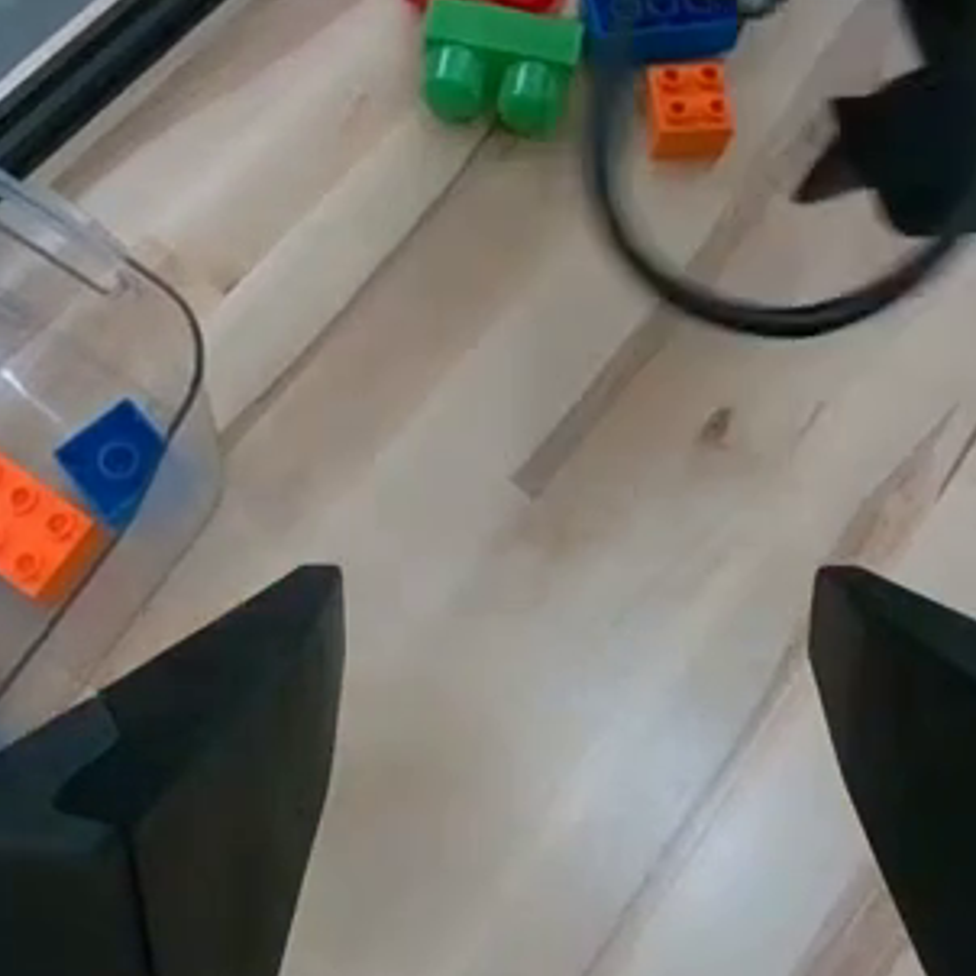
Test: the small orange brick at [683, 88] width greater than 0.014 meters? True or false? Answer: true
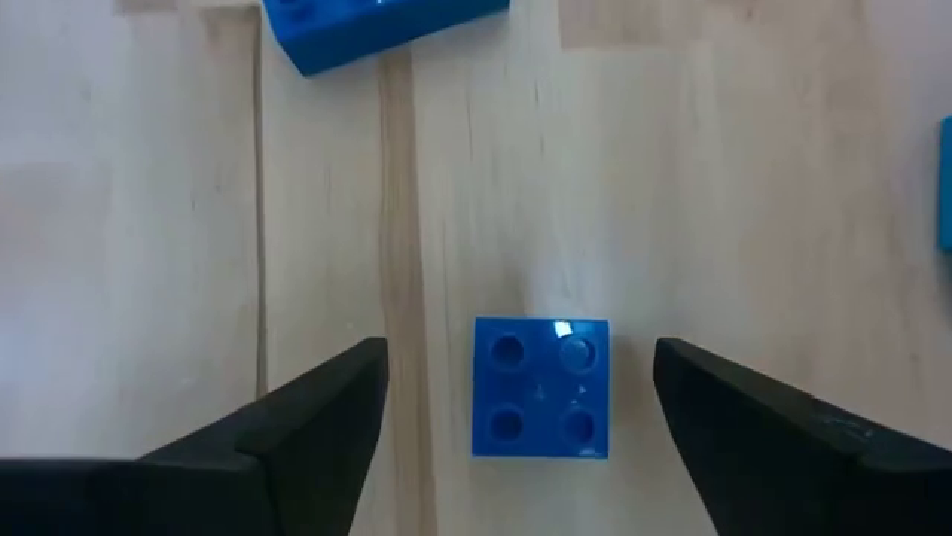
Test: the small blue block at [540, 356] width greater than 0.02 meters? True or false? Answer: true
